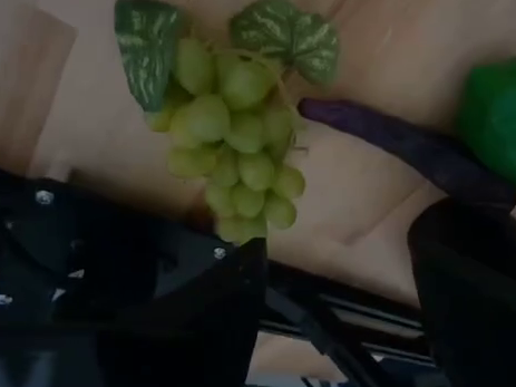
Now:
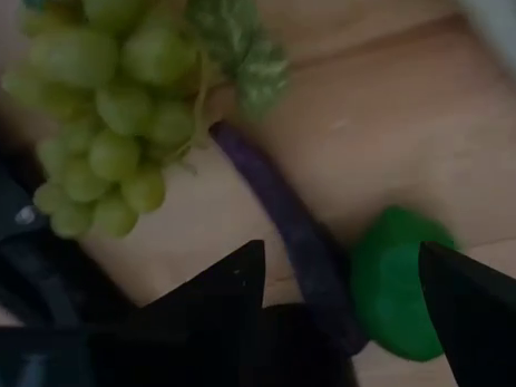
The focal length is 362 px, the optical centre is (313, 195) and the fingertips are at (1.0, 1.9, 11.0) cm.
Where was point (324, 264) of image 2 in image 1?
[446, 154]
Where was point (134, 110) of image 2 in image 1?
[254, 130]
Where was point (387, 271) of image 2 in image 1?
[501, 123]
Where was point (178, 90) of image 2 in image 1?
[269, 97]
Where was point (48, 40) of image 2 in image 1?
[180, 124]
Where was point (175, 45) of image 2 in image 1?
[255, 67]
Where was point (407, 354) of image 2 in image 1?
out of view
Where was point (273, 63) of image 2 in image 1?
[318, 29]
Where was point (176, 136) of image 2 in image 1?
[287, 129]
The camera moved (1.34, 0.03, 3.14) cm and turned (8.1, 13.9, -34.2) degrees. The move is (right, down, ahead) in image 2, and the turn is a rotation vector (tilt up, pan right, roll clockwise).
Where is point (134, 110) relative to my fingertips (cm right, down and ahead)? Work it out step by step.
Match in image 1: (254, 130)
Lens distortion: small
Without the rotation = (254, 130) rotated by (-8.1, -13.9, 34.2) degrees = (201, 128)
Shift in x = 201 - 134 = 67 px
Pixels from centre = 201 - 313 = -112 px
Depth = (focal length · move right - pixels from centre · move ahead) / shift = (362 · 1.34 - (-112) · 3.14) / 67 = (485.08 - (-351.68)) / 67 = 836.76 / 67 = 12.5 cm
Right of the camera = (x - centre x) · depth / focal length = (134 - 313) · 12.5 / 362 = -6.2 cm
Down from the camera = (y - centre y) · depth / focal length = (110 - 195) · 12.5 / 362 = -2.9 cm
From the fingertips = (right, down, depth) - fingertips = (-6.2, -2.9, 12.5) - (1.0, 1.9, 11.0) = (-7.2, -4.8, 1.5) cm
Would closing now pinch that exact spot? no
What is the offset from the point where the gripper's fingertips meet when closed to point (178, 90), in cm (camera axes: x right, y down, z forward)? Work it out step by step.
Match in image 1: (269, 97)
Lens distortion: small
Without the rotation = (269, 97) rotated by (-8.1, -13.9, 34.2) degrees = (234, 111)
Shift in x = 234 - 178 = 56 px
Pixels from centre = 234 - 313 = -79 px
Depth = (focal length · move right - pixels from centre · move ahead) / shift = (362 · 1.34 - (-79) · 3.14) / 56 = (485.08 - (-248.06)) / 56 = 733.14 / 56 = 13.1 cm
Right of the camera = (x - centre x) · depth / focal length = (178 - 313) · 13.1 / 362 = -4.9 cm
Down from the camera = (y - centre y) · depth / focal length = (90 - 195) · 13.1 / 362 = -3.8 cm
From the fingertips = (right, down, depth) - fingertips = (-4.9, -3.8, 13.1) - (1.0, 1.9, 11.0) = (-5.9, -5.7, 2.1) cm
Would closing now pinch that exact spot? no
